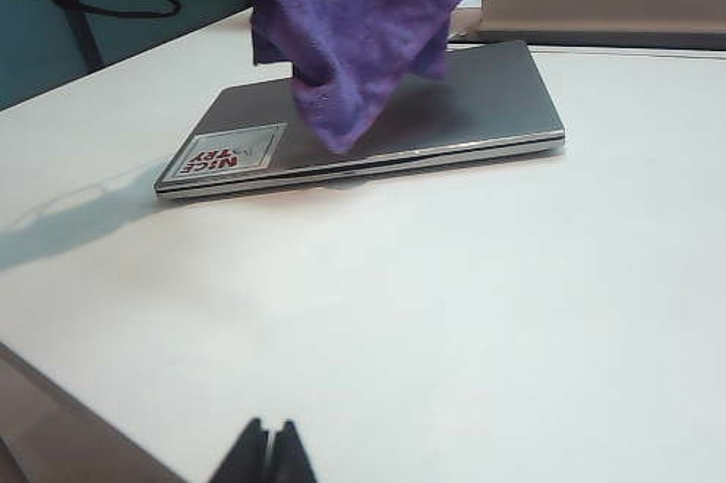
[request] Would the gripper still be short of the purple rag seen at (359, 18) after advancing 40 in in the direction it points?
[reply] No.
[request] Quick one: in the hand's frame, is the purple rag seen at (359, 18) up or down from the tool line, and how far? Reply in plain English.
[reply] The up/down move of the end effector in its own frame that lines it up with the purple rag seen at (359, 18) is 2.8 in down.
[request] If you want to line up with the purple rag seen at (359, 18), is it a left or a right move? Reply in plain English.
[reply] Horizontally, the purple rag seen at (359, 18) is offset from the gripper to the right.
